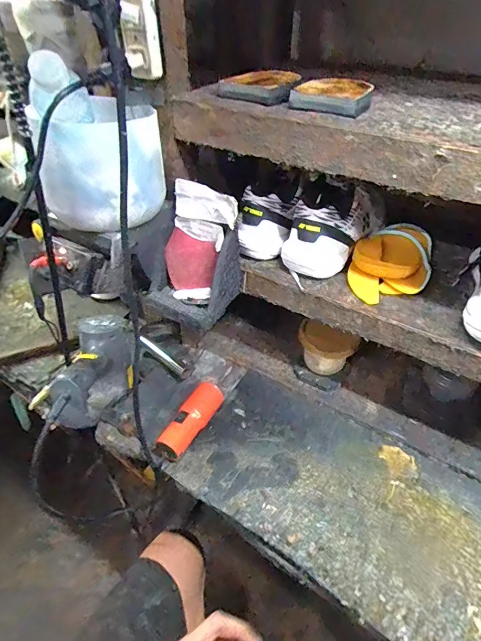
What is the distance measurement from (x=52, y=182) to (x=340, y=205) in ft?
1.126

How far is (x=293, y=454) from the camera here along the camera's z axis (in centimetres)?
56.6

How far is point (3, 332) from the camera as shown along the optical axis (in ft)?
2.563

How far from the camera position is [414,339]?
18.09 inches

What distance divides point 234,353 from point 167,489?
60.0 cm

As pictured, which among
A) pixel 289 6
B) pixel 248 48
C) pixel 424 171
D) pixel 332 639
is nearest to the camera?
pixel 424 171

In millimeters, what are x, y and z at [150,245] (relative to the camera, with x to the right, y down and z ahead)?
(-125, -104, 541)

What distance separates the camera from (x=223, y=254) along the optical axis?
1.678 ft

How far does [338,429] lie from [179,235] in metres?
0.373

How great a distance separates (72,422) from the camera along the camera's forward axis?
504 mm

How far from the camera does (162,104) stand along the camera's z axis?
462 millimetres

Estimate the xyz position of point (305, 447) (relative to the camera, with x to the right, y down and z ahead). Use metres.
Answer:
(0.097, 0.188, 0.576)

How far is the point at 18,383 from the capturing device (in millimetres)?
705

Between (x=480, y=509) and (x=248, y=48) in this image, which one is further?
(x=248, y=48)

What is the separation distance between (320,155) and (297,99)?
0.065 metres

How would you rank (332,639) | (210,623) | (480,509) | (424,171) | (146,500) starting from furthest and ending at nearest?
(146,500) > (332,639) > (480,509) > (210,623) > (424,171)

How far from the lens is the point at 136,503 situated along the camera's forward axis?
108.2 centimetres

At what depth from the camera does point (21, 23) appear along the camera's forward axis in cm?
48.4

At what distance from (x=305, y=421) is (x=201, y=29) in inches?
25.71

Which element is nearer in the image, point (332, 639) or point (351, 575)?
point (351, 575)

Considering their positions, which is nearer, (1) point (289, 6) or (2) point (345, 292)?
(2) point (345, 292)

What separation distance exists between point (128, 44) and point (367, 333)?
0.428 m

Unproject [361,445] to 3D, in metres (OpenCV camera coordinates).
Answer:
(0.179, 0.186, 0.576)
